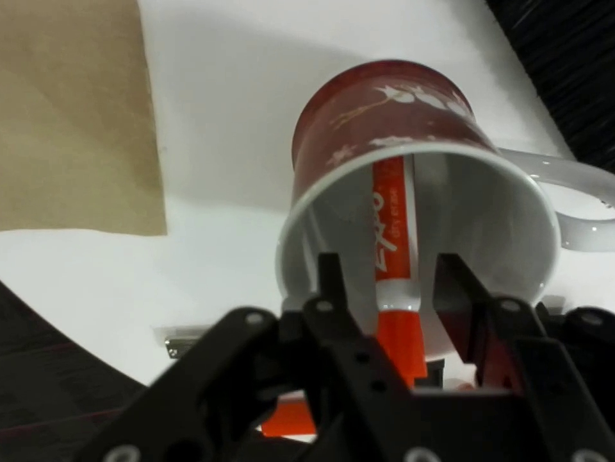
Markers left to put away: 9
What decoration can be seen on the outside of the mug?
It has a pale floral design on a reddish-brown background.

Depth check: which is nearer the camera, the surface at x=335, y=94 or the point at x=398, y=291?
the point at x=398, y=291

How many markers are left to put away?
9 markers

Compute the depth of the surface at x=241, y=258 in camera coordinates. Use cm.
around 27.2cm

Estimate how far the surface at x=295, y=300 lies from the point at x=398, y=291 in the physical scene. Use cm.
around 3.8cm

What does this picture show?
It shows a black gripper close to a tipped-over mug that has a red dry erase marker in it.

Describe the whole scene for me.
A robot's black gripper is reaching toward a mug lying on its side on a white surface, with a red Expo dry erase marker in it. Another orange-red object is partly hidden behind the gripper. A piece of brown paper or card lies at the upper left, and there are dark areas around the edges of the white surface.

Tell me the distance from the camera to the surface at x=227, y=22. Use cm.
around 20.1cm

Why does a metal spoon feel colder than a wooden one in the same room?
Metal conducts heat away from your hand faster than wood does.

